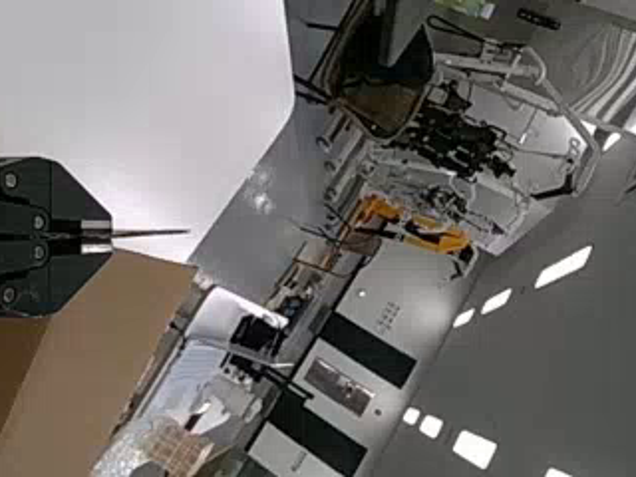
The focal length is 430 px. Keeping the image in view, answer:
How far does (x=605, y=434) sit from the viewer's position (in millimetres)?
3024

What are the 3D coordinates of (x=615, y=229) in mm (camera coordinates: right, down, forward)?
(3101, -95, 4726)

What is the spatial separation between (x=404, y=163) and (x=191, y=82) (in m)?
4.769

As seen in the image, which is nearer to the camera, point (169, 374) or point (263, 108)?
point (263, 108)

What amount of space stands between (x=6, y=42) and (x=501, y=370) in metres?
6.124

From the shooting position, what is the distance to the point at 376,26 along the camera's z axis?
75.26 inches

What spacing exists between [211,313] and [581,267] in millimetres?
5043

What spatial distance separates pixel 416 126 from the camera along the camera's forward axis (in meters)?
3.104

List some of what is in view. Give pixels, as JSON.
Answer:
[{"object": "cardboard box", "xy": [96, 348]}]

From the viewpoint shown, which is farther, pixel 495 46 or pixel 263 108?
pixel 495 46

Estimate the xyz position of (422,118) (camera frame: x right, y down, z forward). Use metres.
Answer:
(0.706, -0.824, 2.995)

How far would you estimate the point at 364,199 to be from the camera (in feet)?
21.502

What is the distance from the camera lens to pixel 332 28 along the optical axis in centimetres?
236.3

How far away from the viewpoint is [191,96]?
0.467 m

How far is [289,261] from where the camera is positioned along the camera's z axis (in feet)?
15.156

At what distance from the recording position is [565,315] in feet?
15.582

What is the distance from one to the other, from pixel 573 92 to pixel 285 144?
3.044 m

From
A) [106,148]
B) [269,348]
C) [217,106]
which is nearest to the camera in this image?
[106,148]
